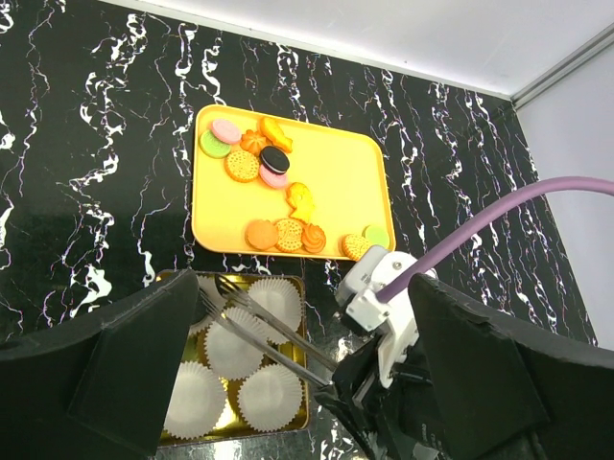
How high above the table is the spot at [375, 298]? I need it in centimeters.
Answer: It's 29.4 cm up.
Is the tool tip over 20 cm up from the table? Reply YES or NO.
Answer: YES
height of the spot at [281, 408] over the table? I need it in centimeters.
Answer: It's 3.5 cm up.
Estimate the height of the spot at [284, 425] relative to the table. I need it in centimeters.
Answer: It's 3.3 cm up.
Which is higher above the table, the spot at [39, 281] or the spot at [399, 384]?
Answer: The spot at [399, 384] is higher.
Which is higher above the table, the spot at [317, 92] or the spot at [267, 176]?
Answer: It's the spot at [267, 176].
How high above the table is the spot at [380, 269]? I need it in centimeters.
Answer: Its height is 27.9 cm.
